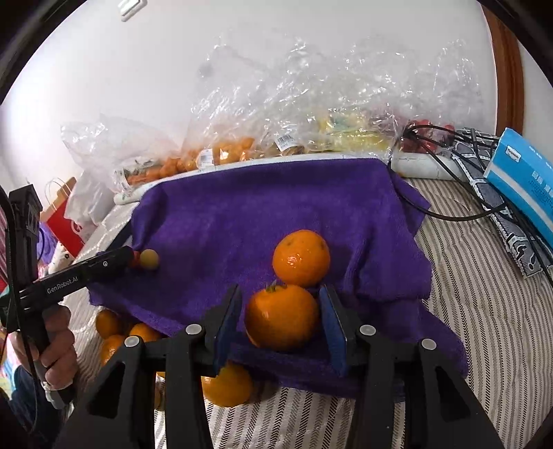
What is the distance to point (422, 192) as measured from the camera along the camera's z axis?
20.7 cm

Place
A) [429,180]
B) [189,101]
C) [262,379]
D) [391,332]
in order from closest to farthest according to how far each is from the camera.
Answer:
[391,332]
[262,379]
[429,180]
[189,101]

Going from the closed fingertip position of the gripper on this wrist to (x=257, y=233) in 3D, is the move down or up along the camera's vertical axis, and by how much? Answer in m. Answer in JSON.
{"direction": "up", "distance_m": 0.038}

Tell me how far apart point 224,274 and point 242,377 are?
99mm

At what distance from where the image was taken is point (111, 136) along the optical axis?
0.275 m

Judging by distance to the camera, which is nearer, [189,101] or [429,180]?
[429,180]

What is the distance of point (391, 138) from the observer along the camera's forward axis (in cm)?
18.9

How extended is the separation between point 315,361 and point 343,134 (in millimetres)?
249

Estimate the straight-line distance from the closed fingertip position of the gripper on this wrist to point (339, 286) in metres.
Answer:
0.044

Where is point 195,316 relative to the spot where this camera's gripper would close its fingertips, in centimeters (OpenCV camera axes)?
(-7.2, 3.1, 2.8)

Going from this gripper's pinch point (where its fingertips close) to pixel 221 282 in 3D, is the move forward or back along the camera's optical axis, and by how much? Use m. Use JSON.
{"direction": "forward", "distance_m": 0.049}

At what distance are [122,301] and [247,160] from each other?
26.4cm

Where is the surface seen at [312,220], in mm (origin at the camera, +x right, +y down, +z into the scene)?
(31, -15, 206)

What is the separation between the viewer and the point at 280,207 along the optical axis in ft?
0.772

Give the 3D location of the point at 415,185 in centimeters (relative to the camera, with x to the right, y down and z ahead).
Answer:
(16.7, -6.2, 22.0)

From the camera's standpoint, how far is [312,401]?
0.326 ft

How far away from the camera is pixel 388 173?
0.187 meters

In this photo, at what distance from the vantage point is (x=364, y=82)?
22.4 centimetres

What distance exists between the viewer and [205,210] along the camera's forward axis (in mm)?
271

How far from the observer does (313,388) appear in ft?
0.320

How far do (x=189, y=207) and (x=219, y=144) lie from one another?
0.149 m

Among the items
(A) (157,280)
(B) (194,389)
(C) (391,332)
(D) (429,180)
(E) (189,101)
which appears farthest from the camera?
(E) (189,101)

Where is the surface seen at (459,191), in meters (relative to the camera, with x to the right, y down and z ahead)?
(0.224, -0.054, 0.192)

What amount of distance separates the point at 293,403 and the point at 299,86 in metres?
0.381

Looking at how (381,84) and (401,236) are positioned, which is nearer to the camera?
(401,236)

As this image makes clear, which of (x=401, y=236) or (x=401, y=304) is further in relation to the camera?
(x=401, y=236)

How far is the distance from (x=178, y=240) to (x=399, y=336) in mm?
243
